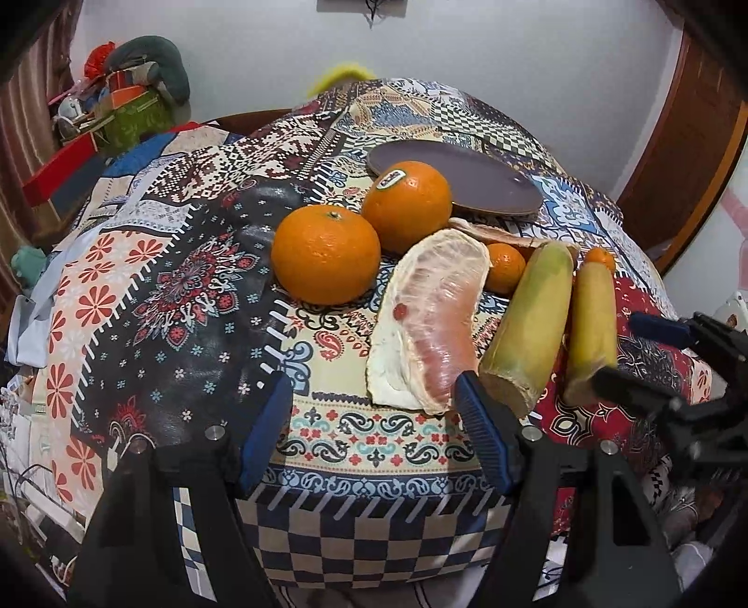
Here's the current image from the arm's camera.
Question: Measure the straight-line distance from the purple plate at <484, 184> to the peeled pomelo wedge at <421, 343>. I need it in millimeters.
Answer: 241

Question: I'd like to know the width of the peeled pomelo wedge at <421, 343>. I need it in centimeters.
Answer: 4.8

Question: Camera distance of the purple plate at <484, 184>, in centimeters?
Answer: 29.0

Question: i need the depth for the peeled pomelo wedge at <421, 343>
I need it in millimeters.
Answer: 133

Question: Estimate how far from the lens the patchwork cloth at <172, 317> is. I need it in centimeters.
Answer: 13.9

